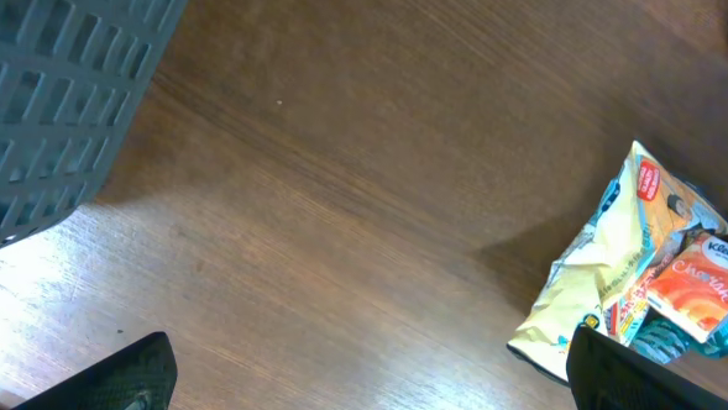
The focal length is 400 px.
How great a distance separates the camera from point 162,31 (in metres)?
0.292

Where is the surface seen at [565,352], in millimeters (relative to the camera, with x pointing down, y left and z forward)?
(114, -155, 302)

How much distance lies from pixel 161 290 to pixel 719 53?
527 millimetres

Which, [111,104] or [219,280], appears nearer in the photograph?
[111,104]

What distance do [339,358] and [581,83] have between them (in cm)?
32.2

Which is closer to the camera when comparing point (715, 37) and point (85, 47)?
point (85, 47)

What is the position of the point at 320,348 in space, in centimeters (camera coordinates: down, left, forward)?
(13.0, 3.9, 36.1)

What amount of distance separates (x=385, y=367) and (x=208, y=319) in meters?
0.164

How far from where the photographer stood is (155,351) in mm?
88

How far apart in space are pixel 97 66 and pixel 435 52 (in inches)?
9.45

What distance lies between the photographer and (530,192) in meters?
0.348

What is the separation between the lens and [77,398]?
0.066 meters

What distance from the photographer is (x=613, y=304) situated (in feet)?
1.063

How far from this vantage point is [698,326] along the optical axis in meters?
0.292

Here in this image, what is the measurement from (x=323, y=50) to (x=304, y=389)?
29.9 cm

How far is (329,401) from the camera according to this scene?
36.7 cm

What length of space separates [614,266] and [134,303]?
406 mm

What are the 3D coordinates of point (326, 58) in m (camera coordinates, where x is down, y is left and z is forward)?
(-0.120, 0.030, 0.332)

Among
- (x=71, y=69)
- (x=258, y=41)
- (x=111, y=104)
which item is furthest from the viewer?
(x=258, y=41)

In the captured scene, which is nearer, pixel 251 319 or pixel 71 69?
pixel 71 69

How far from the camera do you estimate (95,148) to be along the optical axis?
11.08 inches

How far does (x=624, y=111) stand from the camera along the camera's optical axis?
0.342m

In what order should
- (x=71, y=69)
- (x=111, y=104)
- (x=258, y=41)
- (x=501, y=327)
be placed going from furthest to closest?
(x=501, y=327)
(x=258, y=41)
(x=111, y=104)
(x=71, y=69)
